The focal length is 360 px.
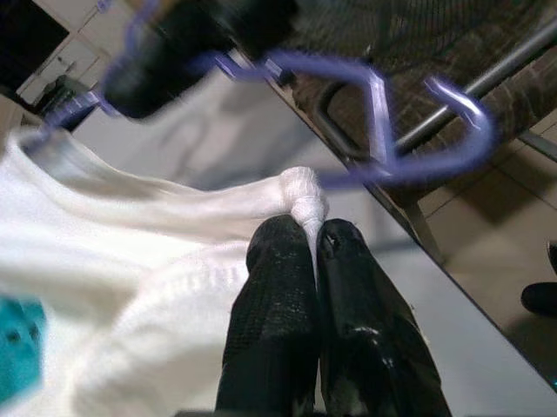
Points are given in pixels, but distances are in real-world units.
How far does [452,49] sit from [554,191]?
0.50 m

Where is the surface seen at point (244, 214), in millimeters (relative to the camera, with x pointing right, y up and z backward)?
(-11, -1, -109)

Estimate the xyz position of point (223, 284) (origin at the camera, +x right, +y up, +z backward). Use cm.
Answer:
(-1.8, -2.3, -11.3)

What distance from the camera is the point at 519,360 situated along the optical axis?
4.72 inches

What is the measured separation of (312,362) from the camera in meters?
0.06

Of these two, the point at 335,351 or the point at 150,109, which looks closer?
the point at 335,351

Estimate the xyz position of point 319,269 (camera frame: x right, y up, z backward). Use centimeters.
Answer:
(0.9, -1.3, -7.8)

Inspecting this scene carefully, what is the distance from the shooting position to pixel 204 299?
0.11 metres

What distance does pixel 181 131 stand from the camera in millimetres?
321

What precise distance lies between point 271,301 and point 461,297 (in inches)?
4.32

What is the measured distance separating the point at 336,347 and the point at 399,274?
0.11 m

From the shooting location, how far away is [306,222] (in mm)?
89

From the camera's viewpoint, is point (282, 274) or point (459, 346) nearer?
point (282, 274)

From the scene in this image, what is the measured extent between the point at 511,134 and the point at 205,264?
23.10 inches

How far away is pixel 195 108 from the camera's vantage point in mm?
327

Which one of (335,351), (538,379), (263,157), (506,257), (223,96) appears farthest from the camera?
(506,257)

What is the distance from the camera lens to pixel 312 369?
0.209ft

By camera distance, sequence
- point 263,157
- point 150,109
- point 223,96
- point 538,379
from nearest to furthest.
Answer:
point 538,379, point 150,109, point 263,157, point 223,96

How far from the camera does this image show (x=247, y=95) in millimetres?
289

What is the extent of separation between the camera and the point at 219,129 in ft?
0.95

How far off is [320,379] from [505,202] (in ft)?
3.19

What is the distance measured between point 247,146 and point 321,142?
0.206 feet

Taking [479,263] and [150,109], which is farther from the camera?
[479,263]
